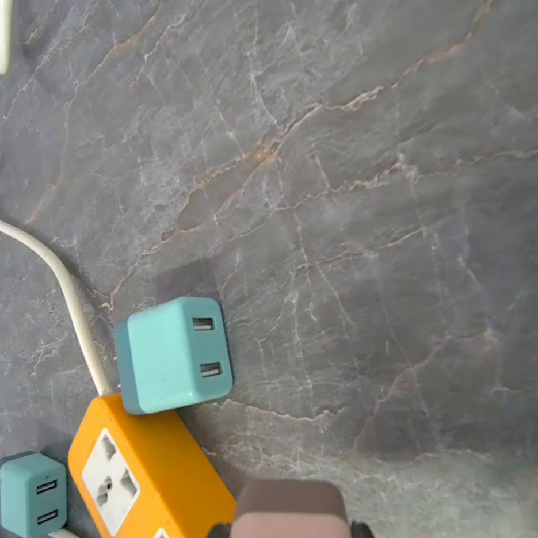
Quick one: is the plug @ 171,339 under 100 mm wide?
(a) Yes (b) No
(a)

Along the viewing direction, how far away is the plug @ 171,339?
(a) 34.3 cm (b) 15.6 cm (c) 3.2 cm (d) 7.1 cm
(b)

